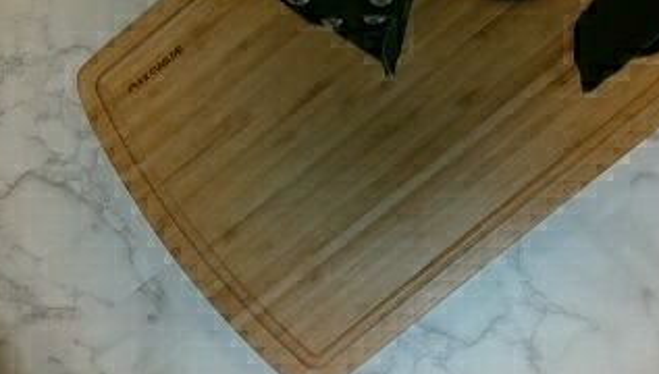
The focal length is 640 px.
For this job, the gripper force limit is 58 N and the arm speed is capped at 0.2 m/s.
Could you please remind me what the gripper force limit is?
The gripper force limit is 58 N.
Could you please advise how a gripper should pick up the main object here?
Grip the board firmly by an edge and lift it slowly, keeping it level.
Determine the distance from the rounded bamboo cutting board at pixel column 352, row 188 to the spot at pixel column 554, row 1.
Roughly 185mm
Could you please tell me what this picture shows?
It shows a wooden cutting board with rounded corners lying on a white marble-patterned surface, with the dark tips of a gripper at the top edge.
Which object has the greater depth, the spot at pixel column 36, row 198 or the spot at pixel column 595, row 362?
The spot at pixel column 36, row 198
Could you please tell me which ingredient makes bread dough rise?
Usually yeast.
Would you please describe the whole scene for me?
A wooden board with a groove running around its border lies at an angle on a pale surface with grey veins. Dark lettering is marked near one corner of the board, and black gripper parts reach in from the top. The part of the board in view has no food on it.
